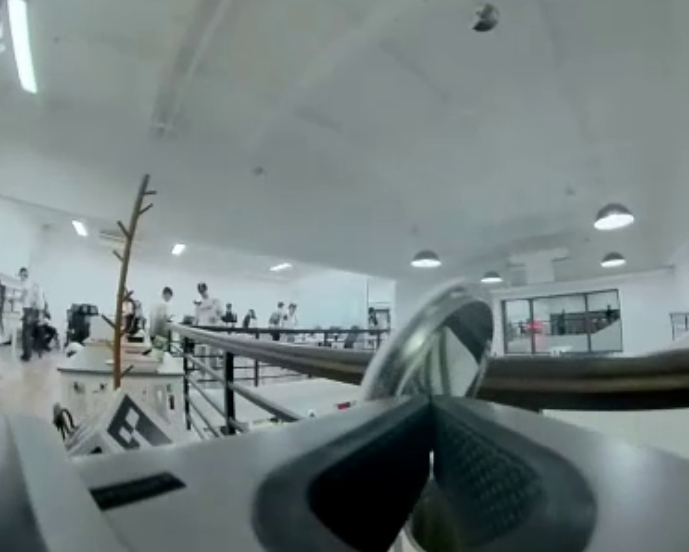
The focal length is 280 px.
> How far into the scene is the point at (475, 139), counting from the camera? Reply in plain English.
Approximately 310 cm.
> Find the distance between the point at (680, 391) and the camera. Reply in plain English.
The camera is 17 cm from the point at (680, 391).
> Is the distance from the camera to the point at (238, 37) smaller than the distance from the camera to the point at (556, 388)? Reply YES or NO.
NO
